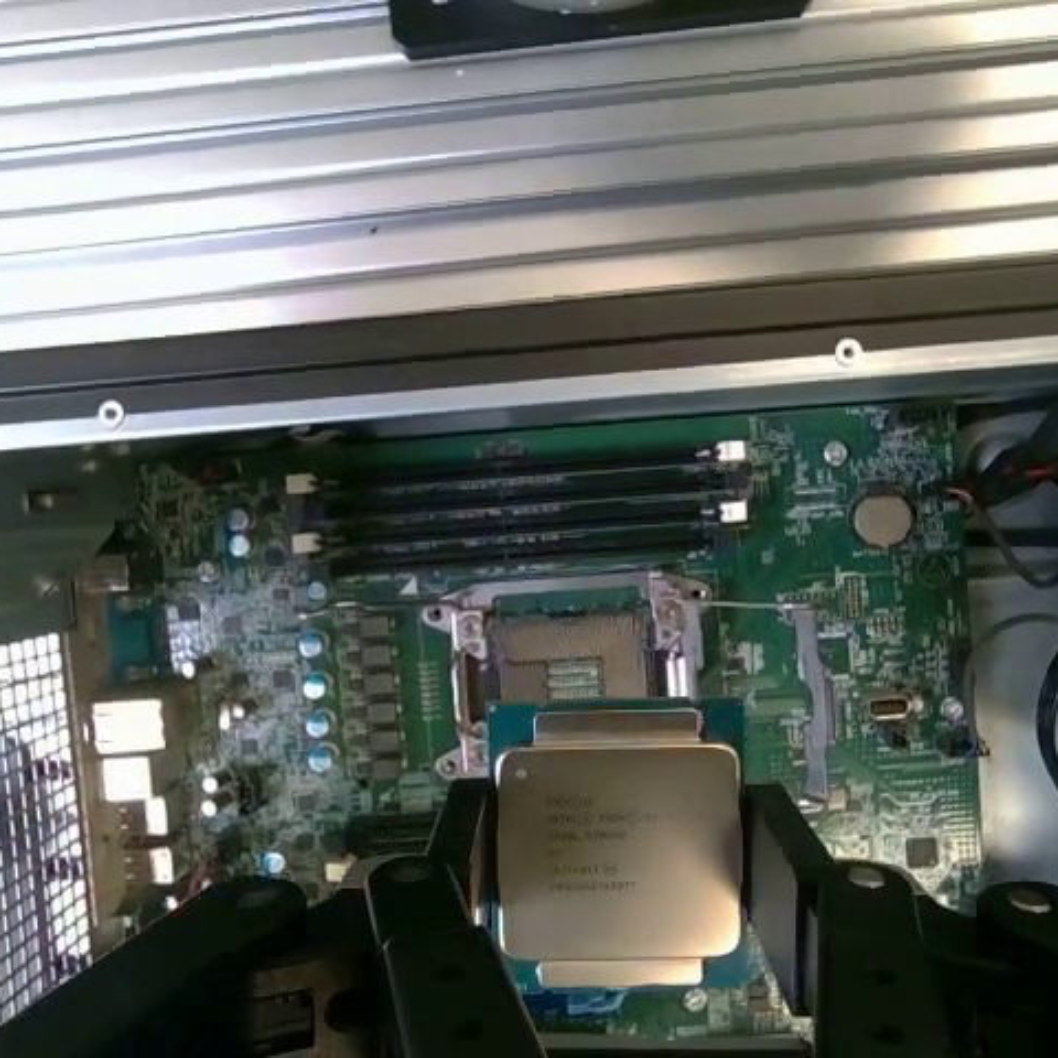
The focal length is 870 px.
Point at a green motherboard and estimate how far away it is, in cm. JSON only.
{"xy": [325, 560], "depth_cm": 31.3}
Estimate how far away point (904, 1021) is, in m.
0.07
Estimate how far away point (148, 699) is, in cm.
29.3
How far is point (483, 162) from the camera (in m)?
0.34
